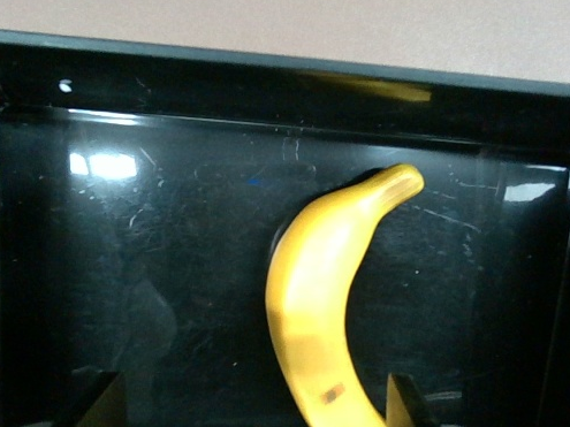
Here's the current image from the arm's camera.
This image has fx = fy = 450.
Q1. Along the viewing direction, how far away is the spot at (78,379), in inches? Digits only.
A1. 9.2

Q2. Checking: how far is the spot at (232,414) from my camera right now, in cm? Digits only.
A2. 23.8

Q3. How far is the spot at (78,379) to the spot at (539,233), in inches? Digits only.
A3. 10.1

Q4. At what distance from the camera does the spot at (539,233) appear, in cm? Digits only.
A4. 23.5

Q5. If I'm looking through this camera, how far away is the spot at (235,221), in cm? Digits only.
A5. 22.9

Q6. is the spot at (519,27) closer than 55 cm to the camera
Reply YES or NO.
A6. YES

